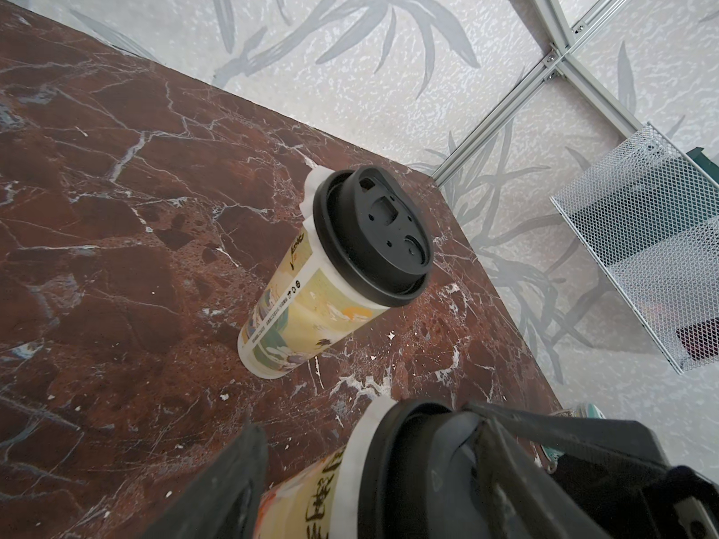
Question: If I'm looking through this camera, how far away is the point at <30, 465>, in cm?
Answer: 17.6 cm, roughly.

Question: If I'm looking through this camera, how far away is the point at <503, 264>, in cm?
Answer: 76.5 cm, roughly.

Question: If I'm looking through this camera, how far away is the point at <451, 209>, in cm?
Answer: 87.5 cm, roughly.

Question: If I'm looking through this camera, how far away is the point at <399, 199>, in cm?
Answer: 20.1 cm, roughly.

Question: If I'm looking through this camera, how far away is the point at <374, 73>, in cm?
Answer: 57.0 cm, roughly.

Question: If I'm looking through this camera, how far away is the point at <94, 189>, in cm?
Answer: 27.5 cm, roughly.

